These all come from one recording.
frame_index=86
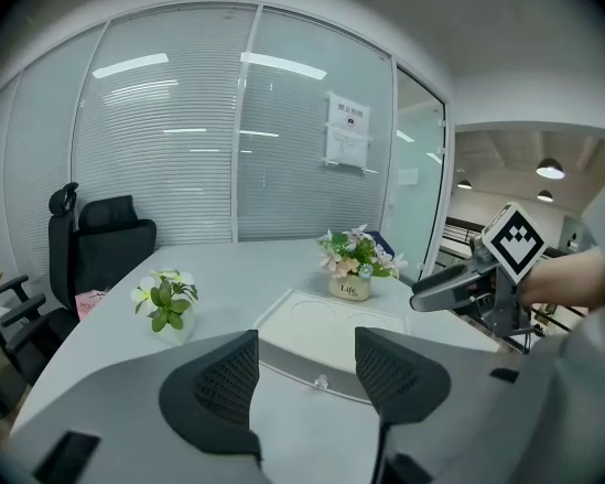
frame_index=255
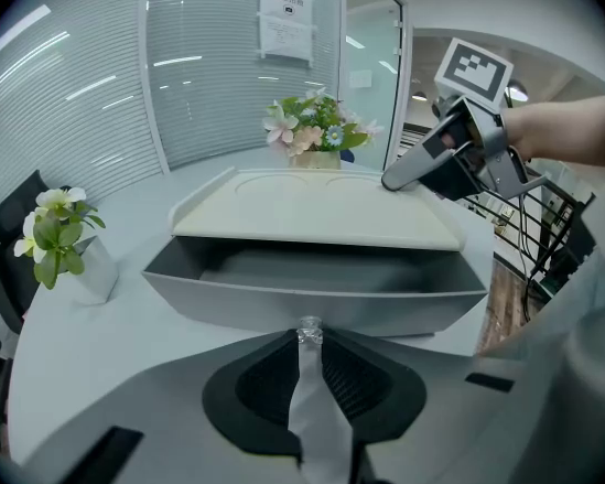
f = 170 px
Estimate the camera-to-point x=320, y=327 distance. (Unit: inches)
4.0
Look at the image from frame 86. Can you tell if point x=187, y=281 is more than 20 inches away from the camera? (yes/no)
No
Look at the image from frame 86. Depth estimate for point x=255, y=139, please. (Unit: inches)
32.2
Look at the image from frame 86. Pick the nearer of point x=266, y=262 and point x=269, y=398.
point x=269, y=398
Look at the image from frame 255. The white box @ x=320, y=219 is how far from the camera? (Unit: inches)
4.9
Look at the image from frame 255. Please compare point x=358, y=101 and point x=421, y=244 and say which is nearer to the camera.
point x=421, y=244
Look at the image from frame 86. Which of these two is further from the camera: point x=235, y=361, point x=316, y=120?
point x=316, y=120
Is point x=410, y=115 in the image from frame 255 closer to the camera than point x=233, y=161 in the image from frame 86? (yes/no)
No
